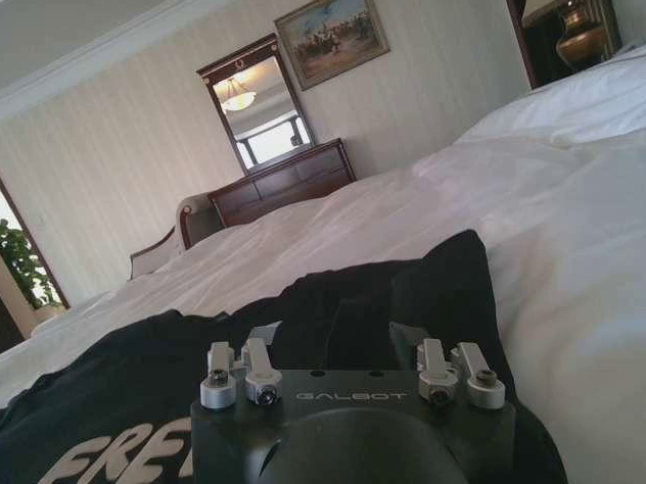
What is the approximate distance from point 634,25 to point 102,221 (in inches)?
164.77

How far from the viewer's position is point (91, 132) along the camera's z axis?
3.662 meters

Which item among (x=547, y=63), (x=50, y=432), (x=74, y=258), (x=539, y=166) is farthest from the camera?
(x=74, y=258)

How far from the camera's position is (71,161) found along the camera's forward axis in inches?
147.27

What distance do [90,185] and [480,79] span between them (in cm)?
362.4

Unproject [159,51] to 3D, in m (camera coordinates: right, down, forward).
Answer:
(-1.417, -1.660, 3.454)

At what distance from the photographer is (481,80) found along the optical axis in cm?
326.2

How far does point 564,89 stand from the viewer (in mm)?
823

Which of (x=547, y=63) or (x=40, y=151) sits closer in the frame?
(x=547, y=63)

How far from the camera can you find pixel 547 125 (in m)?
0.898

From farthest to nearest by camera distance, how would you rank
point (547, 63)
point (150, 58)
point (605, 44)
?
point (150, 58)
point (547, 63)
point (605, 44)

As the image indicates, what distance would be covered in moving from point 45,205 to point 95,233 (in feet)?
1.839

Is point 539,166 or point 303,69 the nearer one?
point 539,166

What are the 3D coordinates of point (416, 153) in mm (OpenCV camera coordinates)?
(797, -754, 3426)

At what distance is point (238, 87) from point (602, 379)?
3.644m

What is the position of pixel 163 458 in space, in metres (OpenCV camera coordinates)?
(-0.094, 0.127, 0.231)

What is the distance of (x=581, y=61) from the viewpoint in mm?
2024

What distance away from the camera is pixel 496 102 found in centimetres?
327.9

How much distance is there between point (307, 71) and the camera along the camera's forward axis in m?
3.377

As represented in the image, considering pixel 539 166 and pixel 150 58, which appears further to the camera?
pixel 150 58

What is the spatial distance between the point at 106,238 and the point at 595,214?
425.7 centimetres

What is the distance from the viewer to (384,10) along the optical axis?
10.582 feet

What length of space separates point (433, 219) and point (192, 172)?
345.2 centimetres
